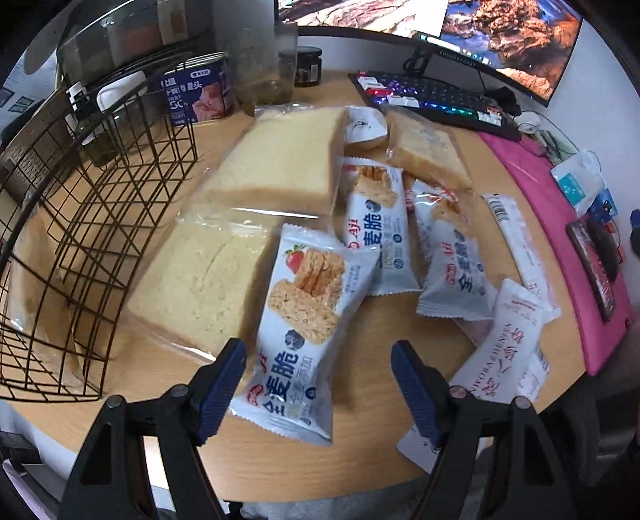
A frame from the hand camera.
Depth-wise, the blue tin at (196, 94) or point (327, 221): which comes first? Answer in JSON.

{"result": "point (327, 221)"}

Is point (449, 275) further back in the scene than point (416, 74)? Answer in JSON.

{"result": false}

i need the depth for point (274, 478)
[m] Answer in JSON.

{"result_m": 0.105}

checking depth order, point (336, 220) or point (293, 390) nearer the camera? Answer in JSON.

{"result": "point (293, 390)"}

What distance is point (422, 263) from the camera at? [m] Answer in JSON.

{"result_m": 0.160}

